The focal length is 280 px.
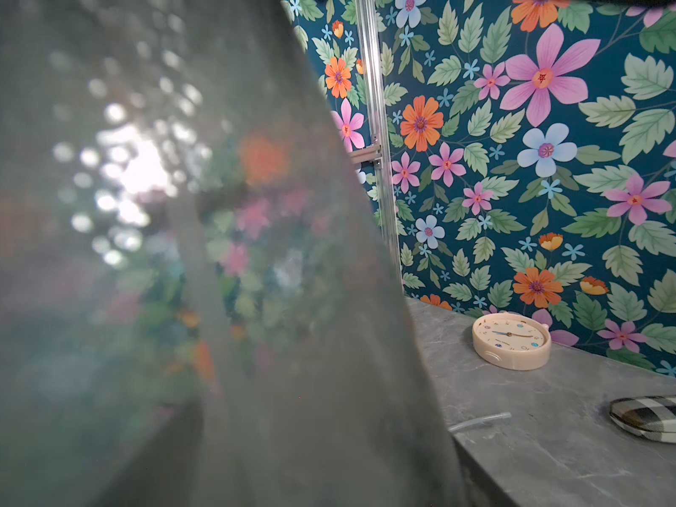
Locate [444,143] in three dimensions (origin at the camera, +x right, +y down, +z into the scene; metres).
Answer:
(0.234, -0.234, 0.671)

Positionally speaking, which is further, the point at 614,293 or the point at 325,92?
the point at 325,92

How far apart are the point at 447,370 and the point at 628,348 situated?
30.8 centimetres

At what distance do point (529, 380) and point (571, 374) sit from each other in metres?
0.065

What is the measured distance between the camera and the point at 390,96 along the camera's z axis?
72.7 centimetres

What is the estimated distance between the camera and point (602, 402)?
45.6 cm

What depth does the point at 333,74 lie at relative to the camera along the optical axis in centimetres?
66.7

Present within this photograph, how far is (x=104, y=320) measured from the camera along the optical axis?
1.92 inches

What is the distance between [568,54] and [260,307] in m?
0.641

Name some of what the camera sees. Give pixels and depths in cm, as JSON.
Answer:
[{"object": "smoky-grey cone-shaped bottle", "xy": [135, 263], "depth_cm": 5.2}]

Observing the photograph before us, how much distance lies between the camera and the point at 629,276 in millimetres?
524

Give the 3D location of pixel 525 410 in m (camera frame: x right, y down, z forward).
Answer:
(0.280, 0.223, 0.460)

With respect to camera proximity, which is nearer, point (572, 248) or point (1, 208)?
point (1, 208)

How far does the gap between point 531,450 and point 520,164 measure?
0.450 metres

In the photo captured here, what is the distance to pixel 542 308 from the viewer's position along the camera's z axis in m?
0.632

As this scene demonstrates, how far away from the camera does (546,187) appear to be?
56.3 cm

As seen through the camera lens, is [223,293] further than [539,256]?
No

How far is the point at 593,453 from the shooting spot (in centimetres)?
39.3
